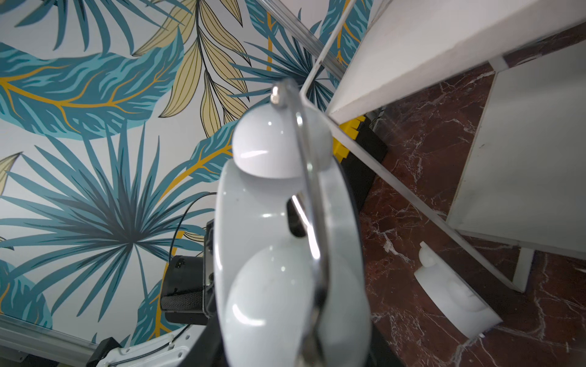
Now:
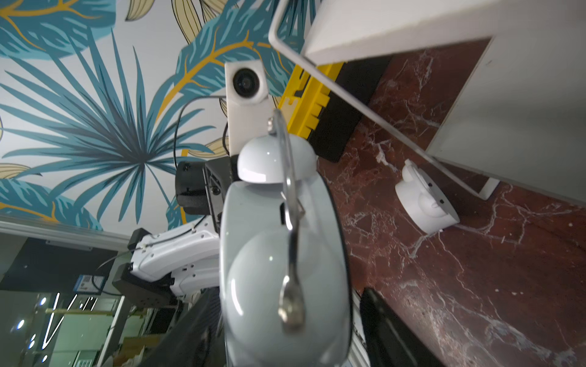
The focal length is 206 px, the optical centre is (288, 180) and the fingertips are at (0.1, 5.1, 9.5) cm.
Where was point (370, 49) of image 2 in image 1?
[400, 89]
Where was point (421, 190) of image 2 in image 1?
[447, 275]
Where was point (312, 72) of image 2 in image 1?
[334, 129]
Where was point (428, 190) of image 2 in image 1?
[456, 275]
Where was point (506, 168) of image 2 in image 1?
[542, 237]
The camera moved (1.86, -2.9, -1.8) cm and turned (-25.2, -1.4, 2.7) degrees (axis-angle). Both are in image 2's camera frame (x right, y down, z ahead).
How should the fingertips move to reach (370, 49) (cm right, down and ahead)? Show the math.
In image 1: (400, 89)
Lens distortion: small
With the camera's turn undone = (400, 89) rotated by (25.2, 1.4, -2.7) degrees = (445, -70)
Parallax in y = -70 - 49 = -119 px
Pixels from centre = -70 - 180 = -250 px
Depth = (focal length · move down - pixels from centre · move ahead) / parallax = (206 · (-2.9) - (-250) · (-1.8)) / (-119) = (-597.4 - 450) / (-119) = -1047.4 / (-119) = 8.8 cm
Right of the camera ≈ 3.5 cm
Down from the camera ≈ -5.2 cm
From the fingertips = (right, down, depth) - fingertips = (3.5, -5.2, 8.8) - (0.1, 5.1, 9.5) = (3.4, -10.3, -0.7) cm
Is that point where the fingertips would close? no
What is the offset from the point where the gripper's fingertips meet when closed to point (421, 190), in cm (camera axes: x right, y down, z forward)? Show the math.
In image 1: (447, 275)
Lens distortion: small, but non-square pixels can throw off triangulation
Depth by eye ≈ 26.9 cm
Right of the camera = (x - centre x) · depth / focal length = (421 - 288) · 26.9 / 206 = 17.4 cm
Down from the camera = (y - centre y) · depth / focal length = (190 - 180) · 26.9 / 206 = 1.3 cm
From the fingertips = (right, down, depth) - fingertips = (17.4, 1.3, 26.9) - (0.1, 5.1, 9.5) = (17.3, -3.8, 17.4) cm
Is that point where the fingertips would close? no
